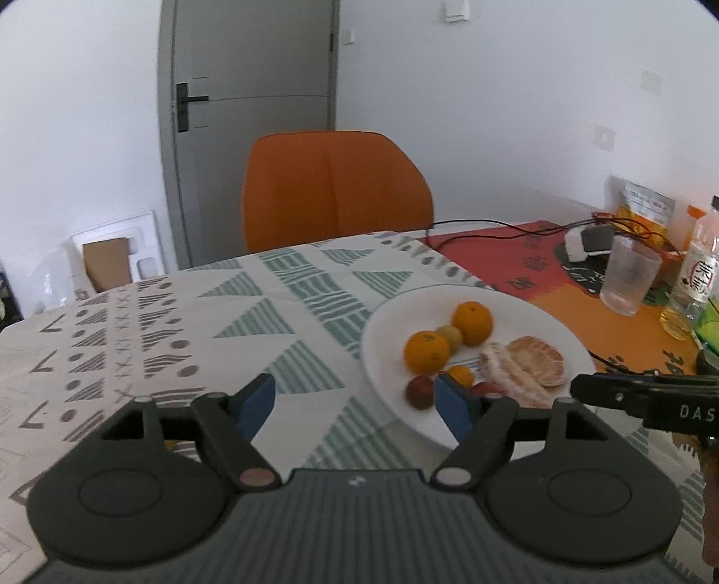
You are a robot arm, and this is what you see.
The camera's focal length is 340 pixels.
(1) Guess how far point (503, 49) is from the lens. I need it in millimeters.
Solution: around 681 millimeters
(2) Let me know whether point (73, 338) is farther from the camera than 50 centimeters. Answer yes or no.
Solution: no
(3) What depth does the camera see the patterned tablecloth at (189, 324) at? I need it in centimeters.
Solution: around 32.0 centimeters
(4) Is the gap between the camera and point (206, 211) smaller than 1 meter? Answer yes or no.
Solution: no
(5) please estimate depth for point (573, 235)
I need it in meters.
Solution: around 0.511 meters
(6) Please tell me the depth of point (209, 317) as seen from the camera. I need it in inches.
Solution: around 13.1 inches
